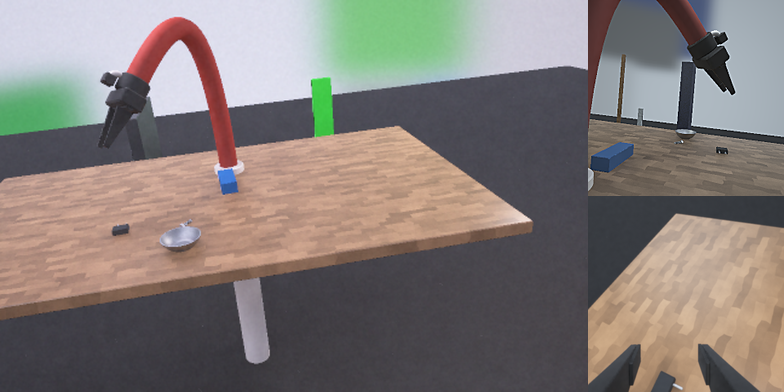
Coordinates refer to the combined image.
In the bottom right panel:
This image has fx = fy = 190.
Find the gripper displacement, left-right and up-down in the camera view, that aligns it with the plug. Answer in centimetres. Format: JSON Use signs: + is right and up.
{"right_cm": -0.6, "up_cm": -11.5}

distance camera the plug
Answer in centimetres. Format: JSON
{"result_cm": 29.2}

